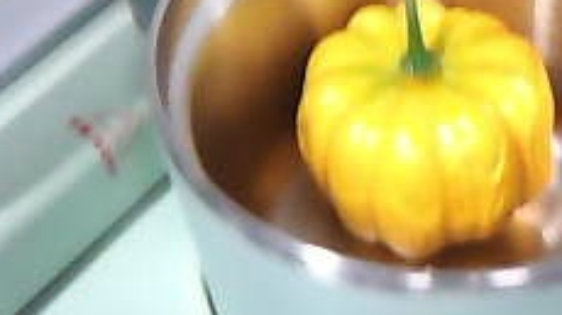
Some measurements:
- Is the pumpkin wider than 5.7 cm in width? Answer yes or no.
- Yes.
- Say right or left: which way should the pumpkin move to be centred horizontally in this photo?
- Left.
